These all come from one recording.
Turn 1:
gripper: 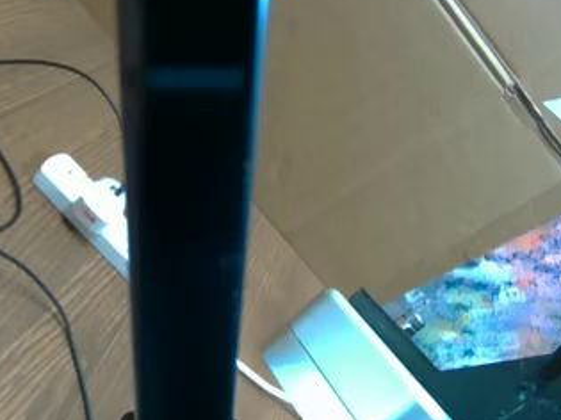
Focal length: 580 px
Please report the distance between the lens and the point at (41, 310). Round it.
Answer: Estimated at 56 cm.
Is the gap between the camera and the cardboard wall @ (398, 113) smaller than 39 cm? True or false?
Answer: False.
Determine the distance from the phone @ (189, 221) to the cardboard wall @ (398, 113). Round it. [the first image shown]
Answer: Approximately 92 cm.
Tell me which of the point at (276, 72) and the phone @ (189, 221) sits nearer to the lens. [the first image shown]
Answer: The phone @ (189, 221) is nearer the lens.
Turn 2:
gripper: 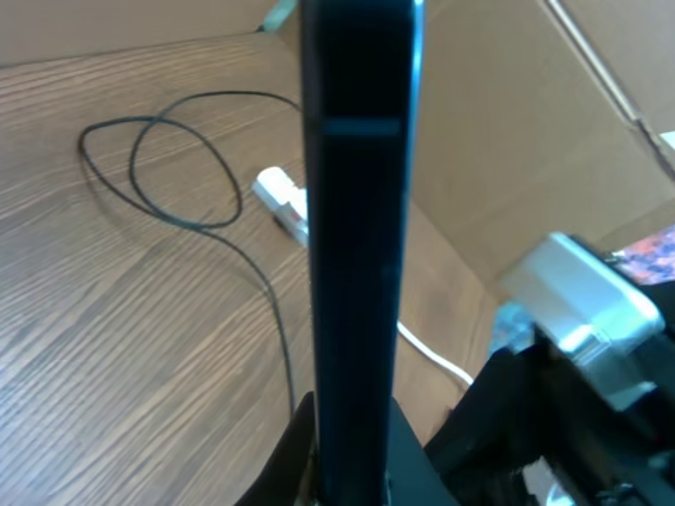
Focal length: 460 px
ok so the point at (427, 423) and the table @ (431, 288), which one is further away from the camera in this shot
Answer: The table @ (431, 288) is farther.
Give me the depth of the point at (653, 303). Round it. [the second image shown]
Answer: Maybe 12 cm.
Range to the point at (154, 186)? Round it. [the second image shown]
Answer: The depth is 57 cm.
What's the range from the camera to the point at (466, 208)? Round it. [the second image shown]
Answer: The depth is 98 cm.
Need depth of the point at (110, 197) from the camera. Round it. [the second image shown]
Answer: About 53 cm from the camera.
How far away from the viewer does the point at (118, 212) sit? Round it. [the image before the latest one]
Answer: About 65 cm.
